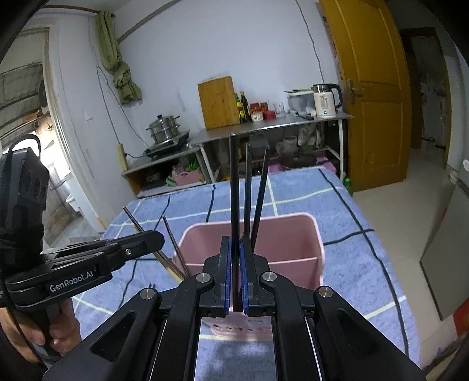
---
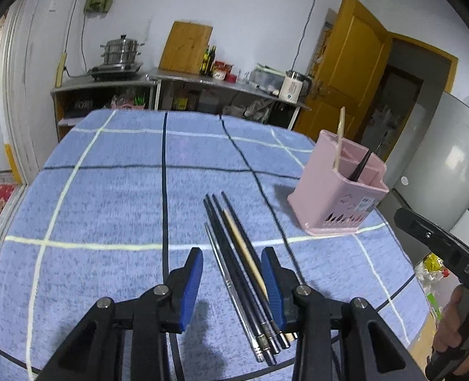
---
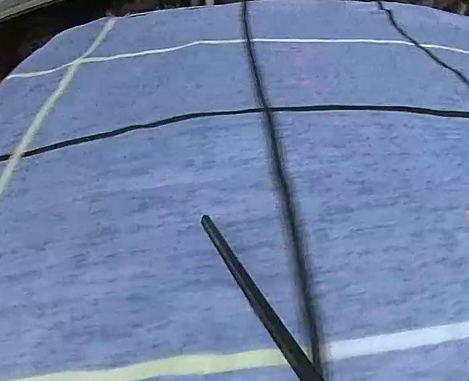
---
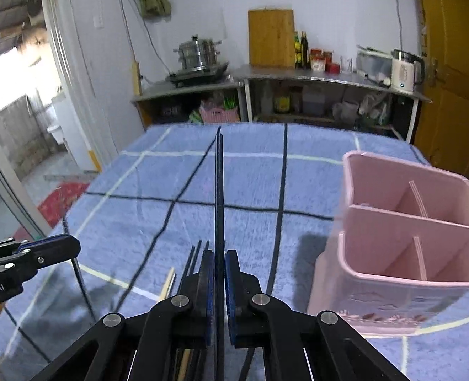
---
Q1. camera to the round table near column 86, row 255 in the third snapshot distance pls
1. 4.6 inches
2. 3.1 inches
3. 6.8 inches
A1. 3.

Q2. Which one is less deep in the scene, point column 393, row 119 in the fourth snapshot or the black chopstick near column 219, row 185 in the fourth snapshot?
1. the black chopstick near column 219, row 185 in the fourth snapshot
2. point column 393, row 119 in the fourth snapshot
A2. 1.

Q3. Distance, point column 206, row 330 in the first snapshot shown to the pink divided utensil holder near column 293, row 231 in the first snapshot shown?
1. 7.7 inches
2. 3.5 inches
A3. 1.

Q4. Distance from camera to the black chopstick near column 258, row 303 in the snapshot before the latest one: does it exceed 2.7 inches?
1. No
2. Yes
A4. 2.

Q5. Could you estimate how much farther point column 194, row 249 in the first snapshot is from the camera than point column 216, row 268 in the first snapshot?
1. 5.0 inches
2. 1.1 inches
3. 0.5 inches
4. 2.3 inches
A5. 1.

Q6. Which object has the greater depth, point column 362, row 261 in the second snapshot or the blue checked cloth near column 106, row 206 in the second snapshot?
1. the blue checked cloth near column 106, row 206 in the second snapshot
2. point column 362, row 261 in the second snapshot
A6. 2.

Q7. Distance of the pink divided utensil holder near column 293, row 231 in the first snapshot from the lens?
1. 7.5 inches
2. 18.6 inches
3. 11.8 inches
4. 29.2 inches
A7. 1.

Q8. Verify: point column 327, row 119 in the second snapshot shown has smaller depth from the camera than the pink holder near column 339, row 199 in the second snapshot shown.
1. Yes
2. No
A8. 2.

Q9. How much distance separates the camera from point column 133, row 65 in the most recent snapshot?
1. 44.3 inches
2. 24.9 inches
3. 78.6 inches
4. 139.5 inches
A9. 1.

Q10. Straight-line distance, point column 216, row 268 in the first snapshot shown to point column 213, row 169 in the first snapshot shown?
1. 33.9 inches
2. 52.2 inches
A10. 2.

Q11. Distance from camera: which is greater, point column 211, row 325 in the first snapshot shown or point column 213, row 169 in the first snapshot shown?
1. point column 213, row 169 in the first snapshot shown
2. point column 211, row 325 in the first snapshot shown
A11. 1.

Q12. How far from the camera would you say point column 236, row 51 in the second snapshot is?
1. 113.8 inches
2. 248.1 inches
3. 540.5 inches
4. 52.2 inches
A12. 4.

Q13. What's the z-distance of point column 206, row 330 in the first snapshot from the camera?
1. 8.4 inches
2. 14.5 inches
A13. 1.

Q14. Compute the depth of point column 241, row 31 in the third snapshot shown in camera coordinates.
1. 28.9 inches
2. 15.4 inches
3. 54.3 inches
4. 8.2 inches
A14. 2.

